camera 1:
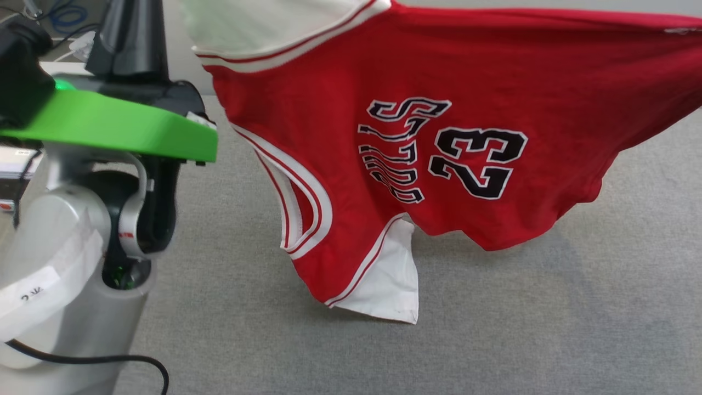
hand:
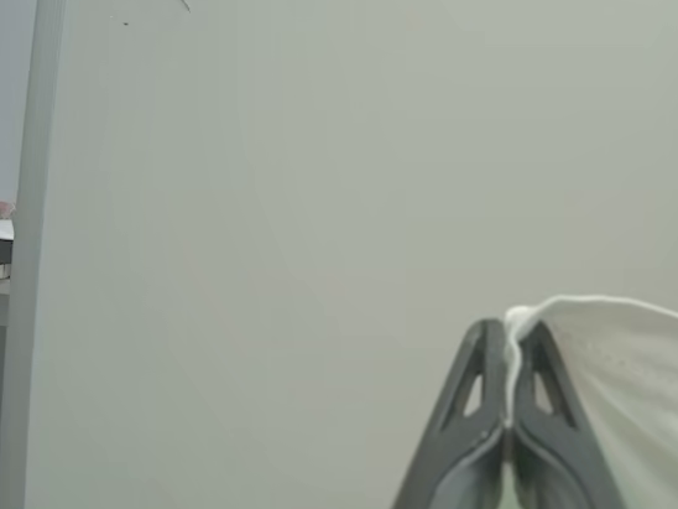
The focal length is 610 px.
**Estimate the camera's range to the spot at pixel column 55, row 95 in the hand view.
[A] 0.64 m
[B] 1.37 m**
A

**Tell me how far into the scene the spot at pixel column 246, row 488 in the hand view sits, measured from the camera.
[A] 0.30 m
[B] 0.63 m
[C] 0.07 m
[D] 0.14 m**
B

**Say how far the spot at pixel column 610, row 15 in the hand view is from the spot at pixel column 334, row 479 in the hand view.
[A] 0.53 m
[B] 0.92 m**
A

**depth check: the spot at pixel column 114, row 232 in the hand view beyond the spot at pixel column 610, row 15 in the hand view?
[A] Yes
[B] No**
A

